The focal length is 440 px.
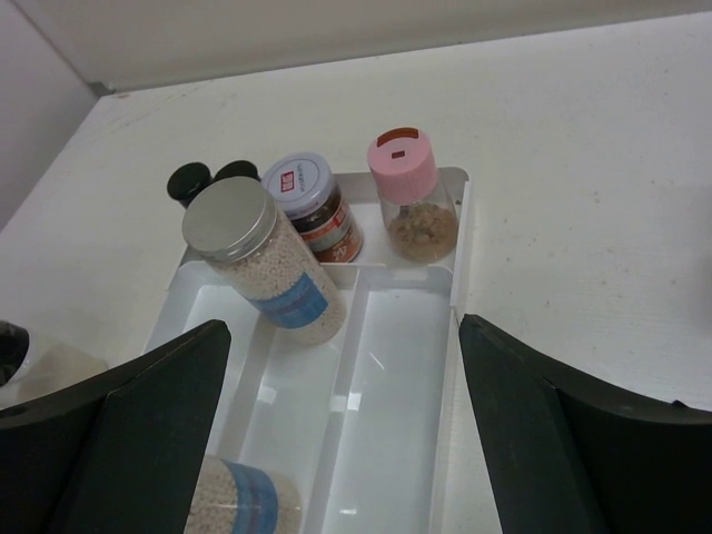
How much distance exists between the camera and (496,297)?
13.78 inches

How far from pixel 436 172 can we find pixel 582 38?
30.7 cm

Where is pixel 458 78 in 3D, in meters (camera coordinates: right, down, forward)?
(0.116, -0.222, 0.502)

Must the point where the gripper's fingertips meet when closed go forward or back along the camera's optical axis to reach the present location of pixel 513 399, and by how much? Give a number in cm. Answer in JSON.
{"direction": "back", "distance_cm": 5.1}

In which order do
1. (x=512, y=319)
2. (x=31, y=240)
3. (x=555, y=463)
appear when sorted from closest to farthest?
(x=555, y=463), (x=512, y=319), (x=31, y=240)

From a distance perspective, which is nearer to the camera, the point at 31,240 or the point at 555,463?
the point at 555,463

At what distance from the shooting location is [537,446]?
0.09 m

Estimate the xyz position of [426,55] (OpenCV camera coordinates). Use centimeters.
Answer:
(8.6, -27.0, 54.3)

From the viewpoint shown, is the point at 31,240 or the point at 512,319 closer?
the point at 512,319

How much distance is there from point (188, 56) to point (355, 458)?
2.171ft

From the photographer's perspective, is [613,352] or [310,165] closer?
[613,352]

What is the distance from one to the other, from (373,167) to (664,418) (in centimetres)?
27.1

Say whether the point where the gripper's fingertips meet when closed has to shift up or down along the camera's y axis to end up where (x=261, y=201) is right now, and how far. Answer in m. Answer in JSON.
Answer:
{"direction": "up", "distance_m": 0.060}

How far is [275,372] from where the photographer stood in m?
0.37

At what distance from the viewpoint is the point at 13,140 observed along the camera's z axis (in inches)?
27.28

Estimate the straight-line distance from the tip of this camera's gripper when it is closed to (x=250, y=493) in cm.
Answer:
18.0

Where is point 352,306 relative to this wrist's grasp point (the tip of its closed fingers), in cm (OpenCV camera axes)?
(0.0, 1.0, 20.8)

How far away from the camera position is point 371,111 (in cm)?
51.7

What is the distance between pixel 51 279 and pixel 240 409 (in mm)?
346

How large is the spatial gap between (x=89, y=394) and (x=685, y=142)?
0.46 meters

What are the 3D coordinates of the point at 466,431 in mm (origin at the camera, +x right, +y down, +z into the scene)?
(76, 112, 305)

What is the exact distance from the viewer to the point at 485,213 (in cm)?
39.5

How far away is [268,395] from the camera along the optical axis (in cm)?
36.2

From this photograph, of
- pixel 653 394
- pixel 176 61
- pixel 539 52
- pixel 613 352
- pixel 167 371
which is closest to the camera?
pixel 167 371

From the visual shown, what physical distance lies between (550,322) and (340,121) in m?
0.34

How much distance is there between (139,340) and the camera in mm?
438

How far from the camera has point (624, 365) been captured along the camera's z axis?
29.7 centimetres
